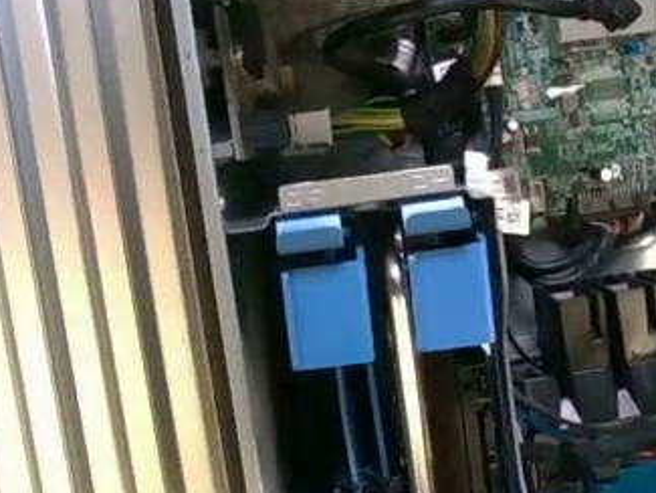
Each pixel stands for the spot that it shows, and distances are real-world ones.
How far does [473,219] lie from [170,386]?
0.687 feet

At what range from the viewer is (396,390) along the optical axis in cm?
21.7

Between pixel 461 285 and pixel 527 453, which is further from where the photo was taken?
pixel 527 453

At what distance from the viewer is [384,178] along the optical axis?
0.199 meters

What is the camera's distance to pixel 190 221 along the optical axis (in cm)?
18.8

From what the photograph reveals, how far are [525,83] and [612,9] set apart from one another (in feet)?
0.253

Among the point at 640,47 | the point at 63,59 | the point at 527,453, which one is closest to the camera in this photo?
the point at 527,453

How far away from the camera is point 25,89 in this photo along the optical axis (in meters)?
0.355

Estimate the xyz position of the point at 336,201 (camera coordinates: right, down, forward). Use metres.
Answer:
(0.002, -0.011, 0.200)

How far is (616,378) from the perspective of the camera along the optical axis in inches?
10.66

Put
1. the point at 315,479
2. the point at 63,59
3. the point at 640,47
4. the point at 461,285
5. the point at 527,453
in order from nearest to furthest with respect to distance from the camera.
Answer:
the point at 461,285, the point at 527,453, the point at 315,479, the point at 640,47, the point at 63,59

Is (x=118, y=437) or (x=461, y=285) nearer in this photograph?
(x=461, y=285)

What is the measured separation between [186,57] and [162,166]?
0.182 meters

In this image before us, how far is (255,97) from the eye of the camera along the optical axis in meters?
0.229

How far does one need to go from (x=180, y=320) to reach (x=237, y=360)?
0.181 metres

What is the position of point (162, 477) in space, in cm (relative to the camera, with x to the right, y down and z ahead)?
(-7.5, 10.5, 37.5)

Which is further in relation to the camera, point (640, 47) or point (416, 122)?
point (640, 47)

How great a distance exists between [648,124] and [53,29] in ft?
0.862

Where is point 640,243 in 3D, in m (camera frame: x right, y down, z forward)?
(0.144, -0.001, 0.355)

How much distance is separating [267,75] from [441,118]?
0.213 ft

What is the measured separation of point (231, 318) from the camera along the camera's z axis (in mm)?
190

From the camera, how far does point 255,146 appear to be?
0.695 ft

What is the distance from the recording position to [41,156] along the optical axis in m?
0.358
